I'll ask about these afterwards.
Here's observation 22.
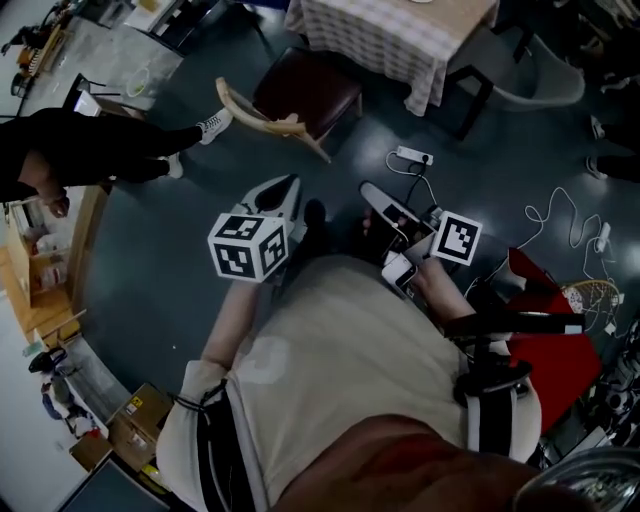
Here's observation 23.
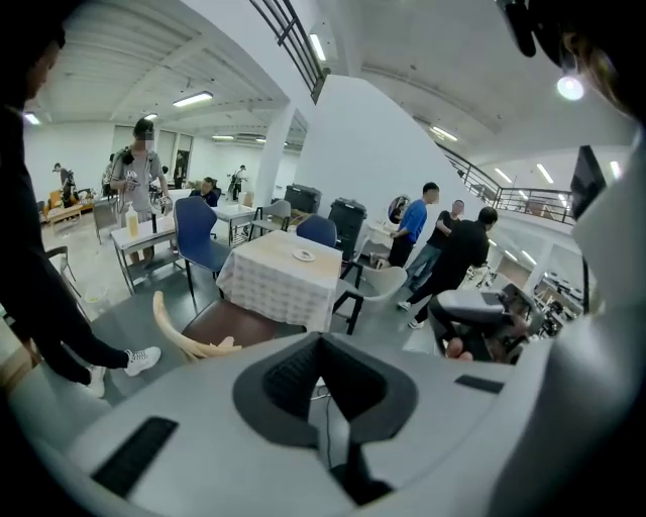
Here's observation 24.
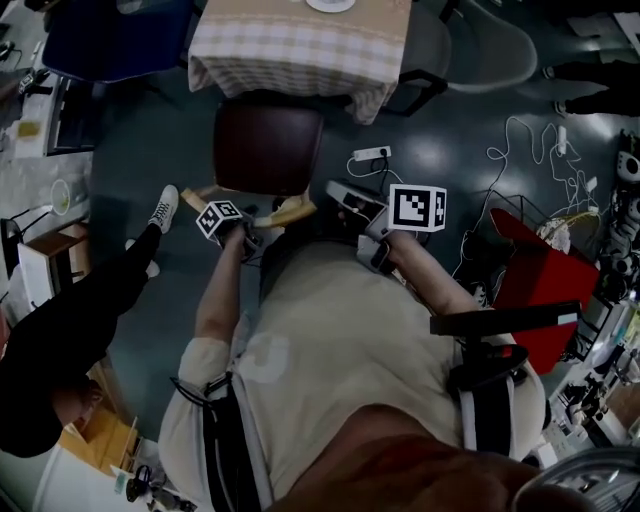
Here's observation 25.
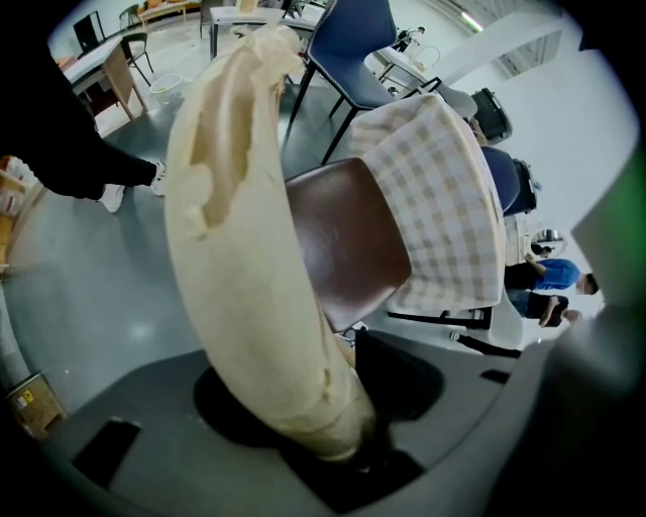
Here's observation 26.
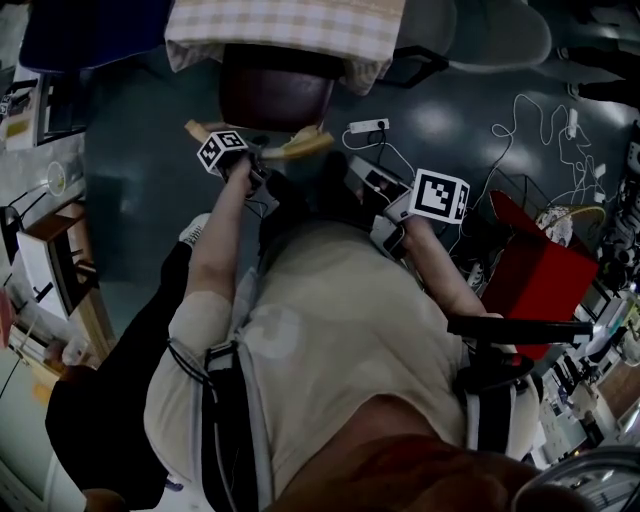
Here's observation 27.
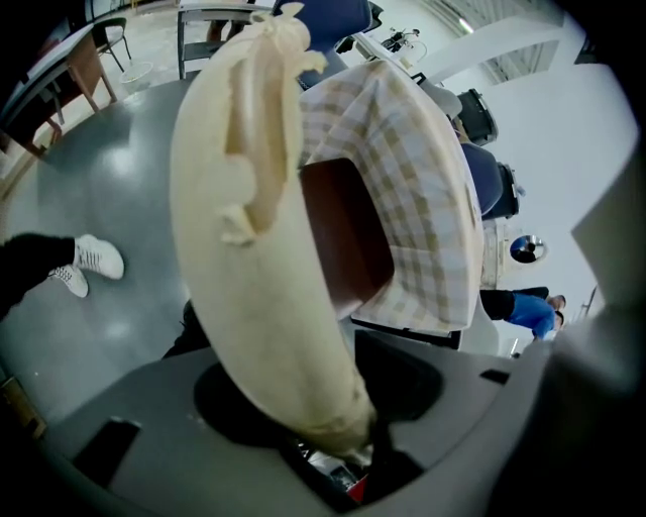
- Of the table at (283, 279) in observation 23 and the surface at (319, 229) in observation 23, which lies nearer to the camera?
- the table at (283, 279) in observation 23
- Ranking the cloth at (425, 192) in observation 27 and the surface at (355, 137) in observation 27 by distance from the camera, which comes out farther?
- the surface at (355, 137) in observation 27
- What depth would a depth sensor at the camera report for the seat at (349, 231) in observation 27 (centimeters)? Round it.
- about 36 centimetres
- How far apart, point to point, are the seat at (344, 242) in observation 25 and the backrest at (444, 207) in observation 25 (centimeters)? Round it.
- about 30 centimetres
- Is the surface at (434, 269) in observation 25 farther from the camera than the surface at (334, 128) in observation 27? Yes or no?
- yes
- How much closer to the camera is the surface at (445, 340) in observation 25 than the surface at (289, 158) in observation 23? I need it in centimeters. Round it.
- 344 centimetres
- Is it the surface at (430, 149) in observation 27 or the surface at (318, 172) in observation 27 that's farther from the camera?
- the surface at (318, 172) in observation 27
